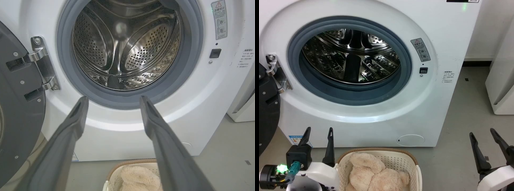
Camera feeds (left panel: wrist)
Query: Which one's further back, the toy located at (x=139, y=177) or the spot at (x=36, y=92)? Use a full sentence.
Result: Of the two, the toy located at (x=139, y=177) and the spot at (x=36, y=92), the farther is the toy located at (x=139, y=177).
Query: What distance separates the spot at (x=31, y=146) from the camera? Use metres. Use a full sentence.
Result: From where the picture was taken, the spot at (x=31, y=146) is about 0.313m away.
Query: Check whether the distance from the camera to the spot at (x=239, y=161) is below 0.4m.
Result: No.
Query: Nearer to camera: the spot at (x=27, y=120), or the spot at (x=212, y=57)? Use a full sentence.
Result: Comparing how far the spot at (x=27, y=120) and the spot at (x=212, y=57) are from the camera, the nearer is the spot at (x=27, y=120).
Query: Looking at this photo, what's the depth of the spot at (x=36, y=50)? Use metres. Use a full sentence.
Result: The camera is separated from the spot at (x=36, y=50) by 0.272m.
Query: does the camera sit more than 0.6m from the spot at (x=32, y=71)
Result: No.
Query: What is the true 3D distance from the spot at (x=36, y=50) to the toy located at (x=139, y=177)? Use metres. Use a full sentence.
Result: In the real scene, the spot at (x=36, y=50) and the toy located at (x=139, y=177) are separated by 0.447m, point to point.
